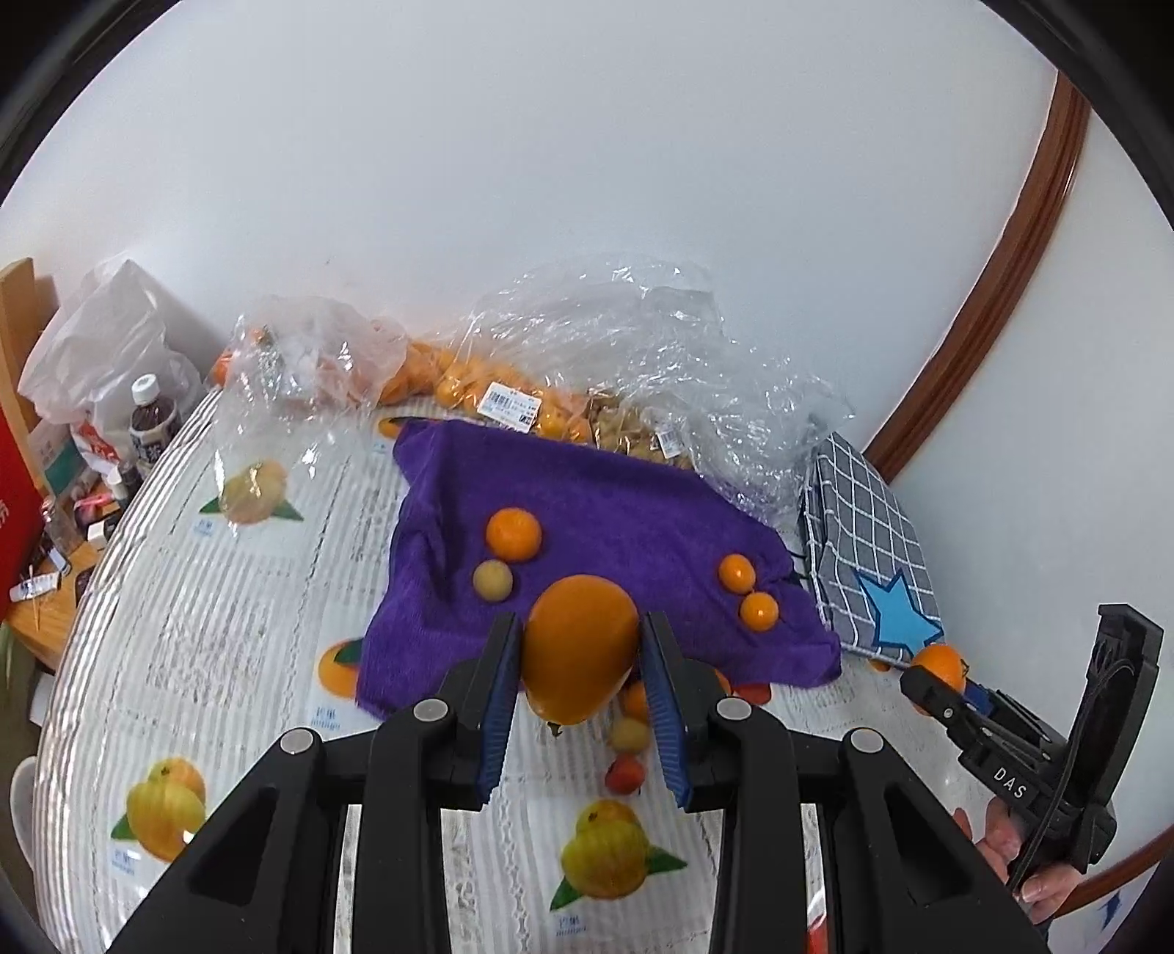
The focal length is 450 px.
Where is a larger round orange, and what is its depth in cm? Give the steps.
Position in the image: (511, 531)
Edge pixels: (485, 534), (541, 534)
Size in the image = 541 − 485 = 56 px
True size ≈ 4.0 cm
Depth = focal length × true size ÷ size in the image = 450 × 4.0 ÷ 56 = 32.1 cm
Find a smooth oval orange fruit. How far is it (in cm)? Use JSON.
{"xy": [580, 637], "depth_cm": 10.9}
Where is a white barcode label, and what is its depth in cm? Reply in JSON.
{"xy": [503, 405], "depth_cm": 44.2}
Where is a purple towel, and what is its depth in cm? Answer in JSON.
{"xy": [642, 525], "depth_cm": 41.2}
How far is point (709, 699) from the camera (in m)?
0.081
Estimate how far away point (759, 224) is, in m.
0.419
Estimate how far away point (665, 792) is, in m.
0.238
